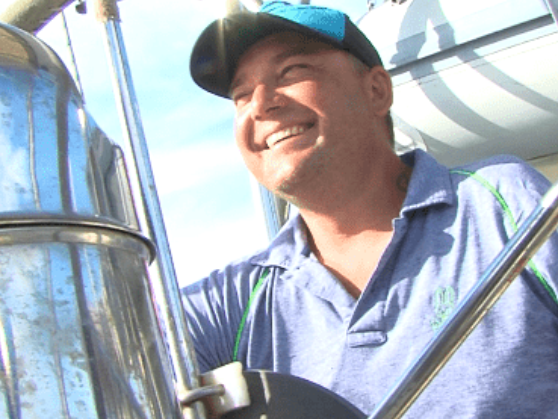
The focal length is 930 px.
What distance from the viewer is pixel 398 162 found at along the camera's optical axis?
58.5 inches

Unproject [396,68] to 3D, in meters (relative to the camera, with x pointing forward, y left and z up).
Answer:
(3.00, -0.38, 0.45)

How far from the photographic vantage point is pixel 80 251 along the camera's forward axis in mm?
440

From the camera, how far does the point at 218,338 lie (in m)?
1.32

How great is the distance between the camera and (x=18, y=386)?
1.27 feet

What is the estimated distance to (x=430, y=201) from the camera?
1.25m

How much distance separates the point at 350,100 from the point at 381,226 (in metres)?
0.21

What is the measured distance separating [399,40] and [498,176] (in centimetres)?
188

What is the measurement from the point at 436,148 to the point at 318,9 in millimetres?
1615

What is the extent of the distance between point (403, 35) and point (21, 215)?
272 cm

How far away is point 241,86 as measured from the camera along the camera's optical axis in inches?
59.4

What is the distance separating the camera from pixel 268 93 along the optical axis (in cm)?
145

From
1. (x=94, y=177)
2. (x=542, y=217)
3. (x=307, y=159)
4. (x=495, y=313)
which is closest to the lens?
(x=94, y=177)

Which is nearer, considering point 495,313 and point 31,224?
point 31,224

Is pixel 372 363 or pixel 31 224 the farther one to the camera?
pixel 372 363

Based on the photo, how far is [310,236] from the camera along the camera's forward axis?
57.6 inches

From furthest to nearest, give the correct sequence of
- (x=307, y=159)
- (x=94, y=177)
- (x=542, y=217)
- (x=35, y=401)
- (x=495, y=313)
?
(x=307, y=159) → (x=495, y=313) → (x=542, y=217) → (x=94, y=177) → (x=35, y=401)

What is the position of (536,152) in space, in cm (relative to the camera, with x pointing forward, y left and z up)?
(290, -81, 18)

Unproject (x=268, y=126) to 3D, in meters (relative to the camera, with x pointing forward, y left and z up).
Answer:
(1.44, 0.02, 0.13)

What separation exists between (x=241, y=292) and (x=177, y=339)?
2.32ft

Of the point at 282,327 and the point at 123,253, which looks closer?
the point at 123,253

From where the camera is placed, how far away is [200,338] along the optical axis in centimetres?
131

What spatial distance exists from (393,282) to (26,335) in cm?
84
